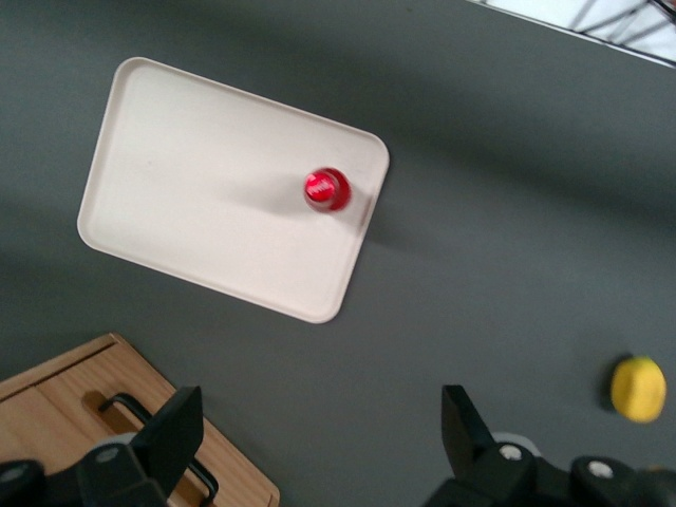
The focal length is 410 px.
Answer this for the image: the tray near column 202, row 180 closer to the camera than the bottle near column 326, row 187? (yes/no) no
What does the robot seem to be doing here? It seems to be doing a tabletop task of picking up or placing objects, perhaps moving something onto or off the tray.
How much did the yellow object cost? Can't tell from the photo.
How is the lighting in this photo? The lighting is fairly dim and soft, with gentle shadows on the grey surface.
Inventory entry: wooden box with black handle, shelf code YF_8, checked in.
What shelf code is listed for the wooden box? YF_8
